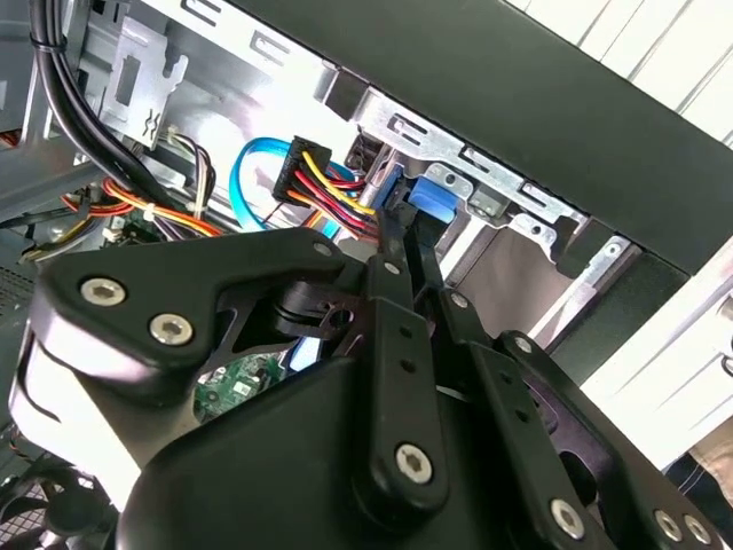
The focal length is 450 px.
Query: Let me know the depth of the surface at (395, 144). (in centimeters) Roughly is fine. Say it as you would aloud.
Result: fourteen centimetres
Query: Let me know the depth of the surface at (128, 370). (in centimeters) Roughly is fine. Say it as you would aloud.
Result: seven centimetres
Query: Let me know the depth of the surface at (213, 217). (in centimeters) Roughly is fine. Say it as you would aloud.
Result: thirty-four centimetres
